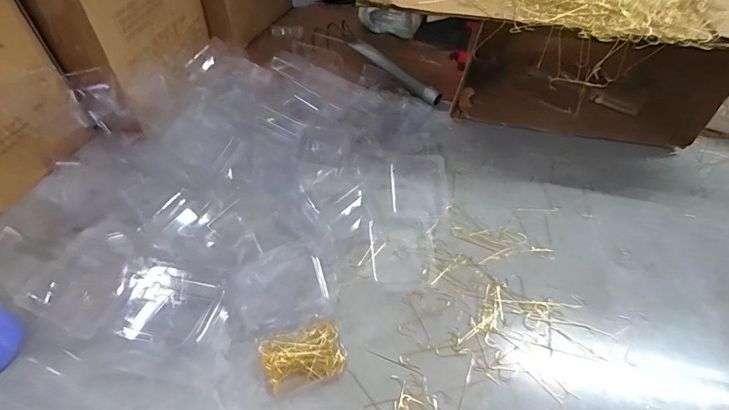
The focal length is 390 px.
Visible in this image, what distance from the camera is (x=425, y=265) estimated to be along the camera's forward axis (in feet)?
1.426

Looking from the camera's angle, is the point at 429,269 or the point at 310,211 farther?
the point at 310,211

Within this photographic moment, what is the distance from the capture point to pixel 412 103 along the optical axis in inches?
26.09

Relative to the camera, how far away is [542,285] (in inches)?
16.65

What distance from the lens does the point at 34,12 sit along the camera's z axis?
448mm

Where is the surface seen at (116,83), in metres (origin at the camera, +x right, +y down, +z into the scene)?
(-0.333, -0.163, 0.520)

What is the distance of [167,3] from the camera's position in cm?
60.3

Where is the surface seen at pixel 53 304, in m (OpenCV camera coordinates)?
(-0.298, 0.095, 0.372)

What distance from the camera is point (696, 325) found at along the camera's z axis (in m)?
0.402

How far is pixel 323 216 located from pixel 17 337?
1.027 feet

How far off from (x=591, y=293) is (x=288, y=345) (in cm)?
32.3

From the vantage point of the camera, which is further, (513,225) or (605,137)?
(605,137)

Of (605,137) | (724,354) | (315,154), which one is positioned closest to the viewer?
(724,354)

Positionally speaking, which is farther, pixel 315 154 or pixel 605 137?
pixel 605 137

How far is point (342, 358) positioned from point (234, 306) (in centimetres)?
12.4

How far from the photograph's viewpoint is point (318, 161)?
0.527 m

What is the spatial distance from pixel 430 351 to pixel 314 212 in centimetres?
21.1

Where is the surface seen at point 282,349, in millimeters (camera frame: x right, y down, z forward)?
(-75, 131, 353)

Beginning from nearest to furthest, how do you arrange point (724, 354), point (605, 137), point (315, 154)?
point (724, 354) < point (315, 154) < point (605, 137)

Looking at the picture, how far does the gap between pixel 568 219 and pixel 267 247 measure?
1.218 ft

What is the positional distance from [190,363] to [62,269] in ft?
0.565

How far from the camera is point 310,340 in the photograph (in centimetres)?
35.9

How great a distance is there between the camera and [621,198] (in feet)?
1.729
